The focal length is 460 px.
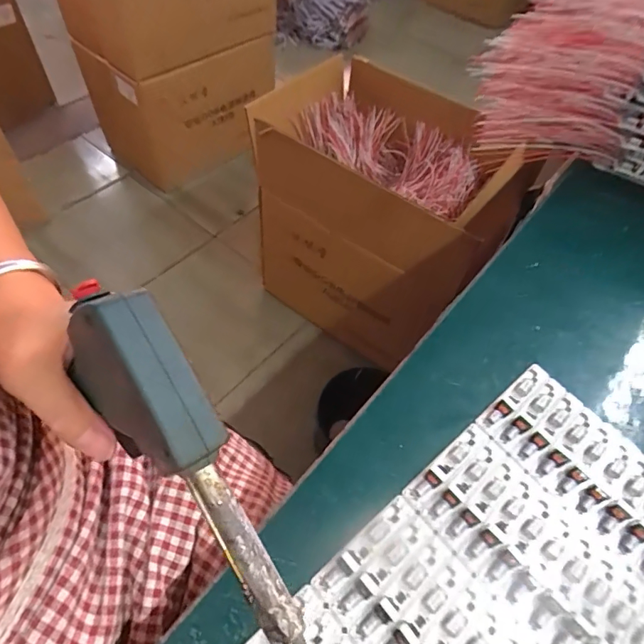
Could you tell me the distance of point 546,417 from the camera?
1.051ft

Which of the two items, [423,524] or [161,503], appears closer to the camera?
[423,524]

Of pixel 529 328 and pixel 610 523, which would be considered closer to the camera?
pixel 610 523

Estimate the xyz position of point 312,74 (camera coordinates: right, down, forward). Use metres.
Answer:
(-0.021, -0.541, 1.007)

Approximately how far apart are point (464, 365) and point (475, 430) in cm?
5.2

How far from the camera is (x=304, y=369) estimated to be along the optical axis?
1199mm

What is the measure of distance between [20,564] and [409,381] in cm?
26.5

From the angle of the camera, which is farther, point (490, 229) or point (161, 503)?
point (490, 229)

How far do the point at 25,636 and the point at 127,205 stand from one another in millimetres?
1485

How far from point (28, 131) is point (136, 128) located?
22.06 inches

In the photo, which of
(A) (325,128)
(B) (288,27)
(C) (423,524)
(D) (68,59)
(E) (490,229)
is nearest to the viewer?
(C) (423,524)

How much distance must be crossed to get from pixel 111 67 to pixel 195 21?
294 millimetres

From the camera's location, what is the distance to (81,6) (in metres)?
1.12

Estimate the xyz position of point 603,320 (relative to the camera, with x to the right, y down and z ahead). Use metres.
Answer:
(0.236, -0.001, 0.385)

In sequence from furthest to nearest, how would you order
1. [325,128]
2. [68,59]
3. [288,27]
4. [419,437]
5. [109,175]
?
[288,27]
[68,59]
[109,175]
[325,128]
[419,437]

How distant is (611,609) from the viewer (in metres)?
0.26

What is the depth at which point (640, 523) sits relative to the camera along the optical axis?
0.29 metres

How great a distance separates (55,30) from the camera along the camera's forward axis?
5.753 ft

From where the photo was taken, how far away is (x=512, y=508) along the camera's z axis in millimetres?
286

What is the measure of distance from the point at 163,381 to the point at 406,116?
0.98 meters

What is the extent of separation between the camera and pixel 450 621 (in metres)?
0.25

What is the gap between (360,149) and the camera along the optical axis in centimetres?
106.2

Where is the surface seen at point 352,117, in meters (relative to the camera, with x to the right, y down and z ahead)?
(0.067, -0.455, 1.025)
